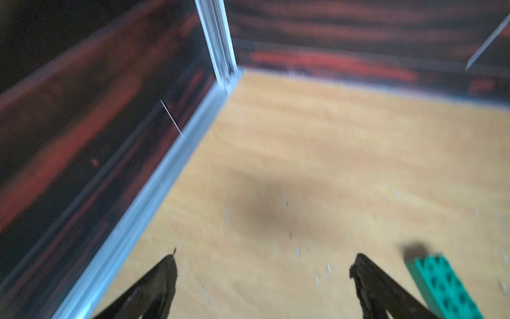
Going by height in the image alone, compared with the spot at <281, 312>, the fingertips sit higher.
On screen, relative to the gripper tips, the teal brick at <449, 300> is lower.
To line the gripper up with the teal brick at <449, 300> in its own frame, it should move 18.1 centimeters right and 10.0 centimeters down.
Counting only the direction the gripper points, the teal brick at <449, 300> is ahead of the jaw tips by 3.2 centimeters.
